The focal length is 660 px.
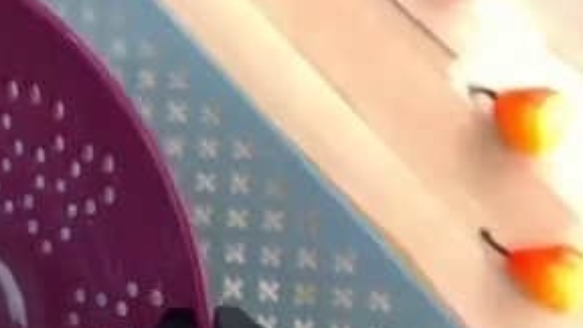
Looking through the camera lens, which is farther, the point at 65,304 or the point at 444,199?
the point at 444,199

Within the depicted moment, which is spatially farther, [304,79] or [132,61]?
[304,79]

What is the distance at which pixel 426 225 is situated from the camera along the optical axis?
13.79 inches

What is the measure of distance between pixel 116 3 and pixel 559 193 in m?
0.238

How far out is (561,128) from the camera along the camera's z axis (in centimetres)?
34.4

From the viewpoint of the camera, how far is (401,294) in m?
0.208

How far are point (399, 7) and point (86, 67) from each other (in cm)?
28.4

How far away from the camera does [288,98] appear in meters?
0.362

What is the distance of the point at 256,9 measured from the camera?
37.2cm

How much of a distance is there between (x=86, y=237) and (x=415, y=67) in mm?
264

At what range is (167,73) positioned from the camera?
223mm

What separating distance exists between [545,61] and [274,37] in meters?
0.136

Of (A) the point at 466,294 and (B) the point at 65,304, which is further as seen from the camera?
(A) the point at 466,294

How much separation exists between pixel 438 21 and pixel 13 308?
0.288m

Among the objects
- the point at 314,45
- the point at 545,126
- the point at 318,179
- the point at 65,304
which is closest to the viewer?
the point at 65,304

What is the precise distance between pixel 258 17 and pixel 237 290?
202mm

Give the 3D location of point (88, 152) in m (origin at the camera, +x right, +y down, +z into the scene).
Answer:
(-0.040, -0.002, 0.126)

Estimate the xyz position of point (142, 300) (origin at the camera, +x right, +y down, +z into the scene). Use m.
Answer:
(-0.029, 0.027, 0.125)

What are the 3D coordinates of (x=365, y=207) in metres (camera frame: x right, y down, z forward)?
(0.036, 0.023, 0.351)

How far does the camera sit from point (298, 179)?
0.215m

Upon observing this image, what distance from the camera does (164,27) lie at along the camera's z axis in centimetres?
22.6

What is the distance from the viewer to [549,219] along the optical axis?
1.154 ft

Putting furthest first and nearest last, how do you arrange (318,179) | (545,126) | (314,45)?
(314,45)
(545,126)
(318,179)
